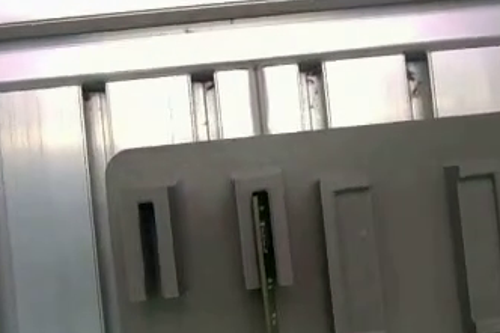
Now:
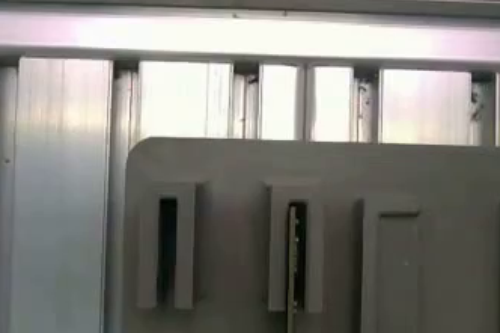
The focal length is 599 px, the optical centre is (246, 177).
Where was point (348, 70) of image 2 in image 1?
[294, 66]
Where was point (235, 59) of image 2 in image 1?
[191, 70]
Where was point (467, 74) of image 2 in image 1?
[401, 56]
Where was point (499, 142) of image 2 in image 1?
[437, 113]
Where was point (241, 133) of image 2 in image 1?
[206, 135]
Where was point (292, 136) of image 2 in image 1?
[251, 132]
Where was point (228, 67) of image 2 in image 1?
[185, 77]
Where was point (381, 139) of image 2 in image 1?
[331, 124]
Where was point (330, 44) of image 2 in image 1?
[275, 45]
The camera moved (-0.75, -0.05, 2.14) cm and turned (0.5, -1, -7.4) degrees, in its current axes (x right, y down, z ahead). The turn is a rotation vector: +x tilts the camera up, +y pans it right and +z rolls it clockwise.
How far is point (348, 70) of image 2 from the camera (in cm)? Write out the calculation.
In image 1: (294, 66)
Lens distortion: small
With the camera's turn undone = (294, 66) rotated by (-0.5, 1, 7.4) degrees = (318, 79)
Shift in x = 318 − 348 = -30 px
Pixels from centre = 318 − 246 = 72 px
Depth = (focal length × move right − pixels from centre × move ahead) / shift = (599 × (-0.75) − 72 × 2.14) / (-30) = (-449.25 − 154.08) / (-30) = -603.33 / (-30) = 20.1 cm
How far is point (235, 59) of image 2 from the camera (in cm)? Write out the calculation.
In image 1: (191, 70)
Lens distortion: small
With the camera's turn undone = (191, 70) rotated by (-0.5, 1, 7.4) degrees = (215, 70)
Shift in x = 215 − 235 = -20 px
Pixels from centre = 215 − 246 = -31 px
Depth = (focal length × move right − pixels from centre × move ahead) / shift = (599 × (-0.75) − (-31) × 2.14) / (-20) = (-449.25 − (-66.34)) / (-20) = -382.91 / (-20) = 19.1 cm
